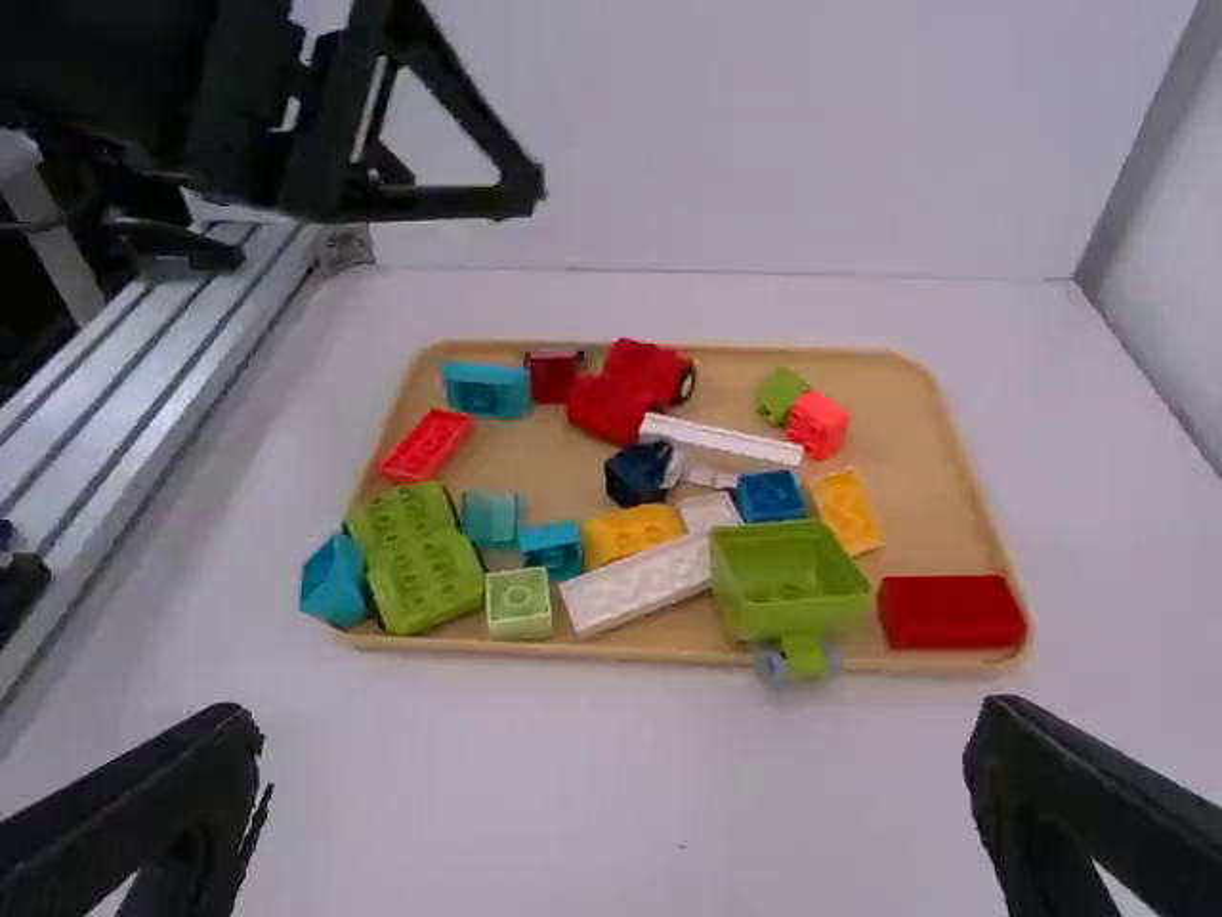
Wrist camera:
- Estimate the distance between the camera and the dark red block at (x=949, y=610).
- 14.9 inches.
- Is the dark red block at (x=949, y=610) small enough across to fit a 0.9 inches opening? Yes or no?
- No.
- How much length does the dark red block at (x=949, y=610) have?
- 2.8 inches.
